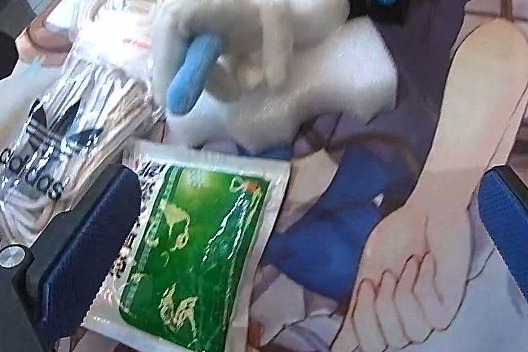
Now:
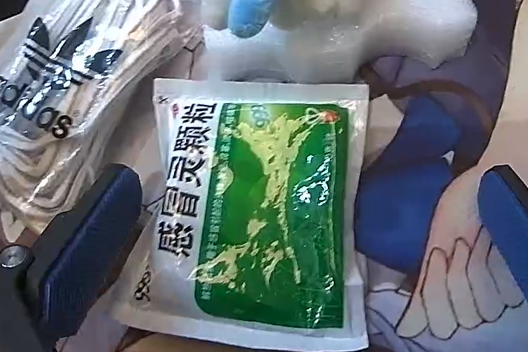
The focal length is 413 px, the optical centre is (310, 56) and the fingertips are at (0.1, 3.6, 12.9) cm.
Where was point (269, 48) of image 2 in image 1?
[216, 118]
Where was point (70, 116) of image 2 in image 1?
[63, 182]
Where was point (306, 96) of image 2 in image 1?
[237, 165]
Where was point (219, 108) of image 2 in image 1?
[166, 169]
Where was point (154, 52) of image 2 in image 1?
[130, 129]
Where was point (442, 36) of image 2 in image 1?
[364, 96]
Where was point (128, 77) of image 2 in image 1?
[109, 150]
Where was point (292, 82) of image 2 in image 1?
[234, 148]
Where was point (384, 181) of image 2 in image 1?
[319, 223]
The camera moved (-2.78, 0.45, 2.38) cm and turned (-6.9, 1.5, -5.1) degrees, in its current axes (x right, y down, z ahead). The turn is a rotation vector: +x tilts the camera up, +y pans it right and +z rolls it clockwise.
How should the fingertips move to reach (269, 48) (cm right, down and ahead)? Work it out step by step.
In image 1: (216, 118)
Lens distortion: small
With the camera's turn undone = (216, 118) rotated by (6.9, -1.5, 5.1) degrees = (203, 59)
Parallax in x = 203 - 269 = -66 px
Pixels from centre = 203 - 310 = -107 px
Depth = (focal length × move right - pixels from centre × move ahead) / parallax = (413 × (-2.78) - (-107) × 2.38) / (-66) = (-1148.14 - (-254.66)) / (-66) = -893.48 / (-66) = 13.5 cm
Right of the camera = (x - centre x) × depth / focal length = (269 - 310) × 13.5 / 413 = -1.3 cm
Down from the camera = (y - centre y) × depth / focal length = (48 - 56) × 13.5 / 413 = -0.3 cm
Offset = (right, down, depth) - fingertips = (-1.3, -0.3, 13.5) - (0.1, 3.6, 12.9) = (-1.4, -3.9, 0.6) cm
Between the fingers? no
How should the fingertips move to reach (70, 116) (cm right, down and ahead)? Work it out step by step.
In image 1: (63, 182)
Lens distortion: too large to triangulate
Depth ≈ 11.4 cm
Right of the camera ≈ -7.6 cm
Down from the camera ≈ 1.9 cm
Offset = (right, down, depth) - fingertips = (-7.6, 1.9, 11.4) - (0.1, 3.6, 12.9) = (-7.7, -1.7, -1.5) cm
Between the fingers? no
